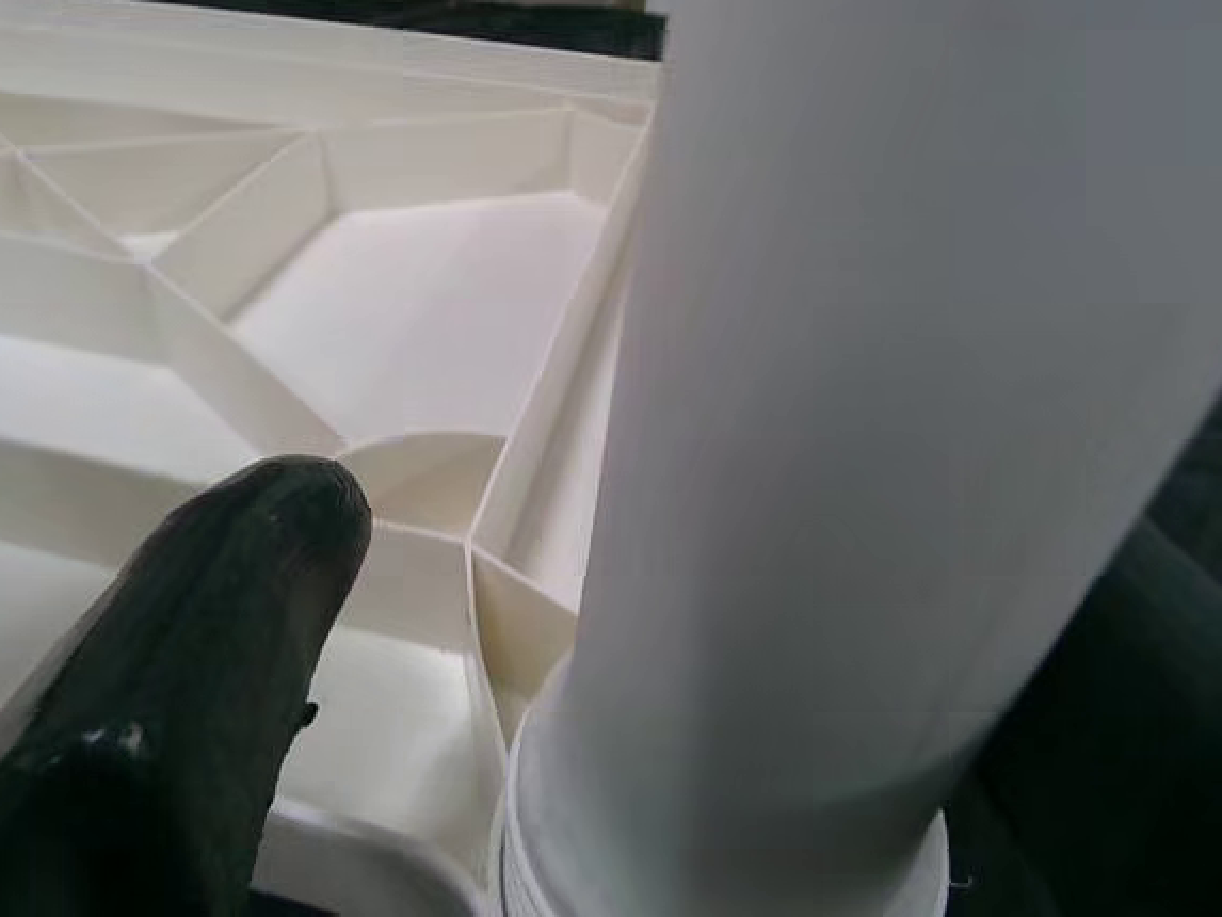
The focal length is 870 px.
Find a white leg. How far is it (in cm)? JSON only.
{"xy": [879, 382], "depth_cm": 4.9}
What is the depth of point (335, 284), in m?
0.276
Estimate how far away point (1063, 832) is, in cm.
6.2
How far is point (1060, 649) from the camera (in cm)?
6.3
